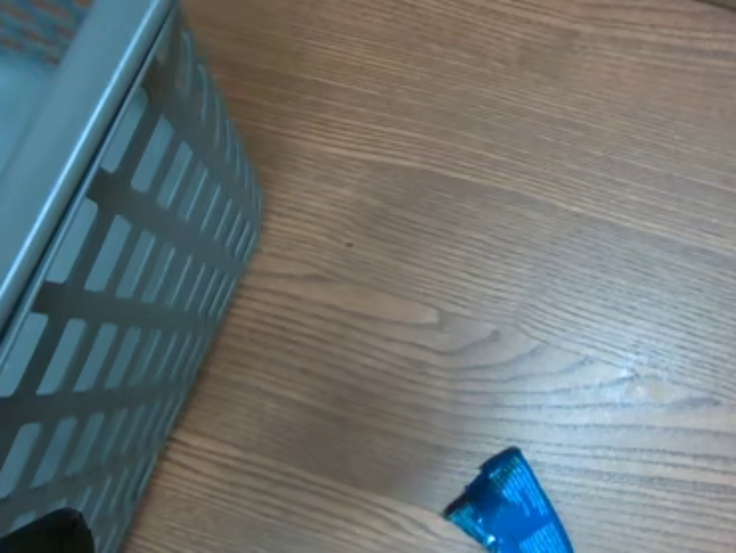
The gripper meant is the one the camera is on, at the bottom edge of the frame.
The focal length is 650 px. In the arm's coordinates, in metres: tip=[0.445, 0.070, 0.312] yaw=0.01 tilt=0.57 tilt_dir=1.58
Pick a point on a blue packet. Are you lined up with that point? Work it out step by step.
Blue packet: at (502, 510)
Spot straight below the gripper: (418, 433)
Error right in the image ≈ 0.050 m
Error up in the image ≈ -0.043 m
Image right, in the arm's axes = (cos(yaw), sin(yaw)) = (cos(0.01), sin(0.01)) = (1.000, 0.010)
Image up, in the arm's axes = (-sin(yaw), cos(yaw)) = (-0.010, 1.000)
Move = error right × image right + error up × image up = 0.050 × (1.000, 0.010) + (-0.043) × (-0.010, 1.000) = (0.050, -0.042) m
New position = tip + move = (0.445, 0.070) + (0.050, -0.042) = (0.495, 0.028) m
Length of the move = √(0.050² + (-0.042)²) = 0.065 m
Lined up (within 0.02 m)? 0.065 ≥ 0.02, so no
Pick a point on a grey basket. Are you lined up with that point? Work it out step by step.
Grey basket: at (24, 195)
Spot straight below the gripper: (418, 433)
Error right in the image ≈ -0.088 m
Error up in the image ≈ 0.066 m
Image right, in the arm's axes = (cos(yaw), sin(yaw)) = (cos(0.01), sin(0.01)) = (1.000, 0.010)
Image up, in the arm's axes = (-sin(yaw), cos(yaw)) = (-0.010, 1.000)
Move = error right × image right + error up × image up = -0.088 × (1.000, 0.010) + 0.066 × (-0.010, 1.000) = (-0.089, 0.065) m
New position = tip + move = (0.445, 0.070) + (-0.089, 0.065) = (0.356, 0.135) m
Length of the move = √((-0.089)² + 0.065²) = 0.110 m
Lined up (within 0.02 m)? 0.110 ≥ 0.02, so no
